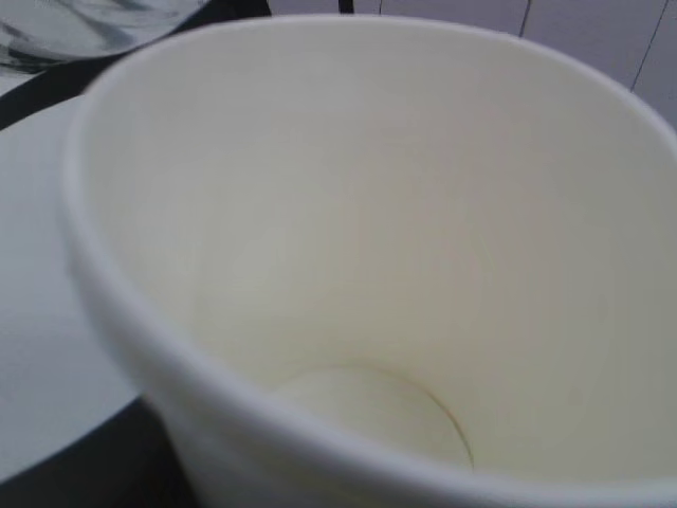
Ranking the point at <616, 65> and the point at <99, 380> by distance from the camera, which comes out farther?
The point at <616, 65>
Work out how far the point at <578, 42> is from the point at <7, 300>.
Approximately 73.9 centimeters
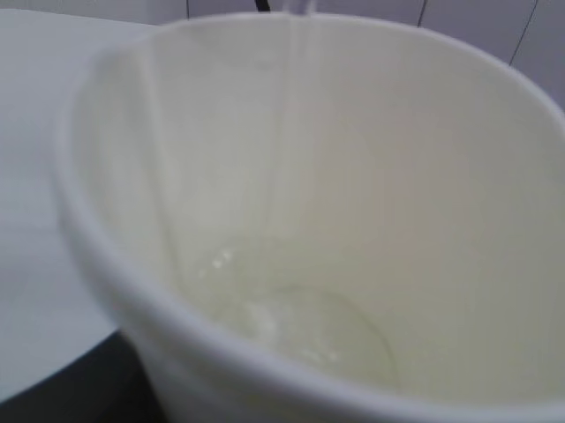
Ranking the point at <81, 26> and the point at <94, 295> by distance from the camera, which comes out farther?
The point at <81, 26>
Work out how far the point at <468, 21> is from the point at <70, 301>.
Approximately 67.7 centimeters
